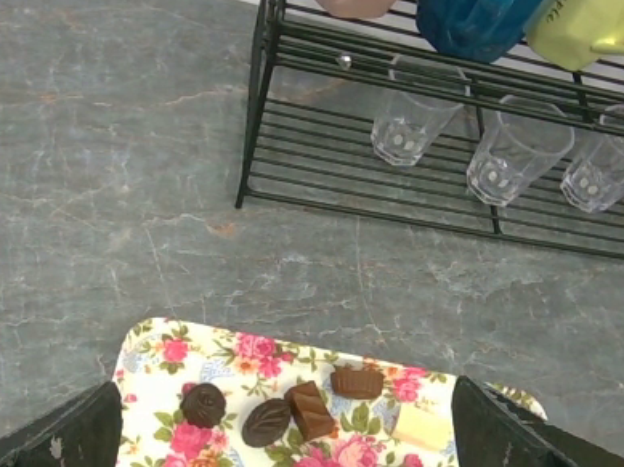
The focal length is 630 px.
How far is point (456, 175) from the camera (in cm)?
54.7
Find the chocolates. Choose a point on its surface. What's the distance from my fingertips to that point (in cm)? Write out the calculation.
Where the fingertips would meet: at (286, 396), depth ≈ 14.9 cm
Chocolates: at (265, 421), depth ≈ 39.9 cm
Forward = object depth - fingertip depth = 39.9 - 14.9 = 25.0 cm
Right of the fingertips ≈ -1.6 cm
Down from the fingertips ≈ 4.7 cm
Distance = √(forward² + right² + down²) = √(25.0² + (-1.6)² + 4.7²) = 25.5 cm
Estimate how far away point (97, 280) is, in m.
0.433
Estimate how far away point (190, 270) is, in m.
0.452
